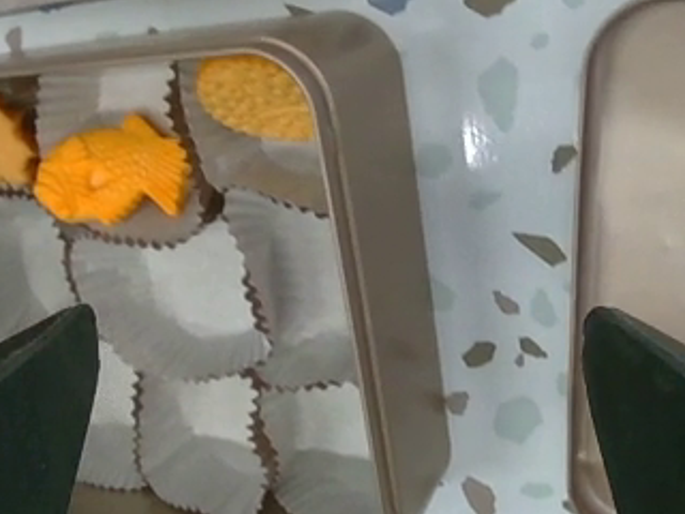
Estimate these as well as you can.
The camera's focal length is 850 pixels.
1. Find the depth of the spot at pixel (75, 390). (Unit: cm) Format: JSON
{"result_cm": 13.9}
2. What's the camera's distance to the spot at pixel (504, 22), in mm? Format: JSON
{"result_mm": 250}
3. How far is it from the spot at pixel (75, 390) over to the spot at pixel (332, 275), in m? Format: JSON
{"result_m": 0.169}
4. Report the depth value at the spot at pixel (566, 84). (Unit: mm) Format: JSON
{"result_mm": 250}
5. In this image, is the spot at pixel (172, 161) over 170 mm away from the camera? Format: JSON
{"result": true}
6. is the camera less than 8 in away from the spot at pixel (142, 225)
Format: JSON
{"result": false}
